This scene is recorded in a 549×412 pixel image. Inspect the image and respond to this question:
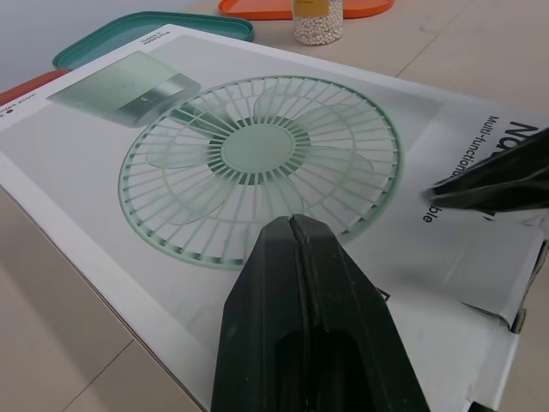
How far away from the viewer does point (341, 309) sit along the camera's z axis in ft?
0.210

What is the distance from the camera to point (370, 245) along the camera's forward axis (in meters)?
0.102

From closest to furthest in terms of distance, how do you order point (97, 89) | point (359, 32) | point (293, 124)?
point (293, 124) → point (97, 89) → point (359, 32)

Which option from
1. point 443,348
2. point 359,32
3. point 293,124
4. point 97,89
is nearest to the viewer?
point 443,348

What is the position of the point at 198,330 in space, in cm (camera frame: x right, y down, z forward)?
(-2.1, 3.3, 8.8)

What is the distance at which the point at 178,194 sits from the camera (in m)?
0.125

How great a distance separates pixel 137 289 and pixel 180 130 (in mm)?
78

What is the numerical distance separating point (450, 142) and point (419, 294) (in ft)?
0.212

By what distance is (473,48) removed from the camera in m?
0.337

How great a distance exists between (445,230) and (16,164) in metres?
0.177

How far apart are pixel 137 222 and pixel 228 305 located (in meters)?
0.064

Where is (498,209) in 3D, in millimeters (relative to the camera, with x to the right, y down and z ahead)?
(70, 1, 106)

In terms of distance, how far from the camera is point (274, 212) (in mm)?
114

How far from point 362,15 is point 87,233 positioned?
43.0 cm

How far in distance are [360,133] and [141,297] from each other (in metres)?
0.098

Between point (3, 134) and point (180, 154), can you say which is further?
point (3, 134)

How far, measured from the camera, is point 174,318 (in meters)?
0.091

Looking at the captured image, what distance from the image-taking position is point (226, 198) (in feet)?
0.398

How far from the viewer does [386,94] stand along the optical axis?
147 mm

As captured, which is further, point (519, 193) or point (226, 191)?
point (226, 191)

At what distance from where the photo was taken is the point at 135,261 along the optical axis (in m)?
0.108

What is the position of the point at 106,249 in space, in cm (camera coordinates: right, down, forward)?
(-5.7, 1.5, 11.2)

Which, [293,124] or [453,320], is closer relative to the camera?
[453,320]
